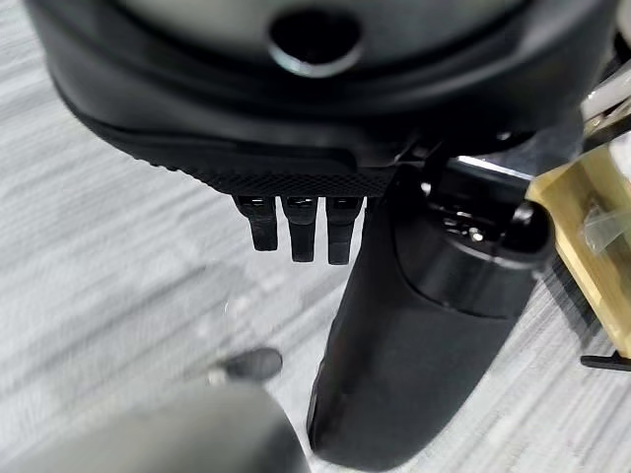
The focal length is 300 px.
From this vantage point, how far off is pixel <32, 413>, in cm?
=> around 46.3 centimetres
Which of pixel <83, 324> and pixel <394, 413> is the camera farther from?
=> pixel <83, 324>
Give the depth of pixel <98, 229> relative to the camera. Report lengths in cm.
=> around 53.5 centimetres
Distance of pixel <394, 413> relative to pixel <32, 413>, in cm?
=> around 66.3 centimetres
